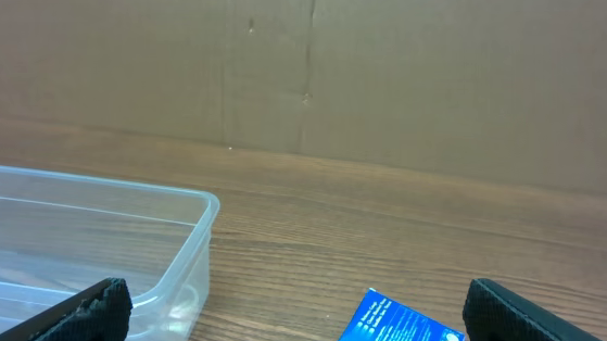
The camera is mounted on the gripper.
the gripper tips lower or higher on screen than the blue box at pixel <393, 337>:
higher
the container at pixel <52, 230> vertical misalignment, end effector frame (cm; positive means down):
+13.5
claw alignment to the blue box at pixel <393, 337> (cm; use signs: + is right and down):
(+7.6, +15.5)
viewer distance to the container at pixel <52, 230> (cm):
35.8
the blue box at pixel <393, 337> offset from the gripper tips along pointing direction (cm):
11.8
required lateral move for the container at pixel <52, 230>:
left
